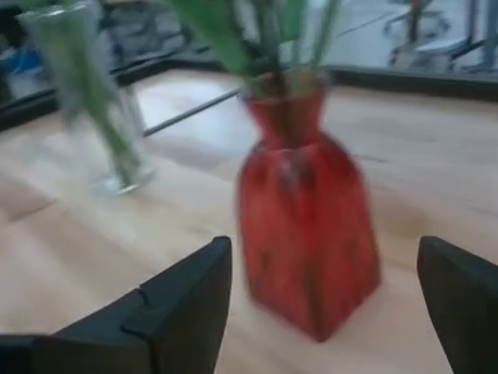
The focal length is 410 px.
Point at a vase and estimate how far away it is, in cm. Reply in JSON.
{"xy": [313, 269], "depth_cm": 16.8}
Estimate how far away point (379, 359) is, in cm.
17.1
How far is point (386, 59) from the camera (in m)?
3.486
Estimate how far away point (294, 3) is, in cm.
13.5
